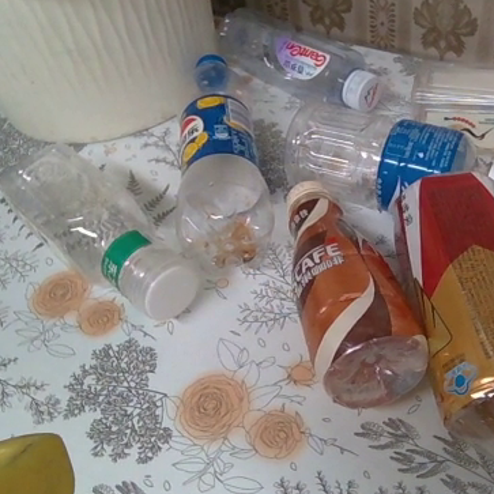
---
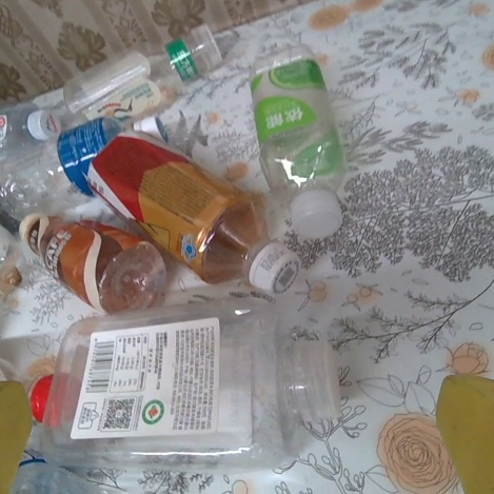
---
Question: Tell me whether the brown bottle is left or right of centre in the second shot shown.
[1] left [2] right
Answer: 1

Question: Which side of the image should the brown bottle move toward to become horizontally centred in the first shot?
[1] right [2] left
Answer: 2

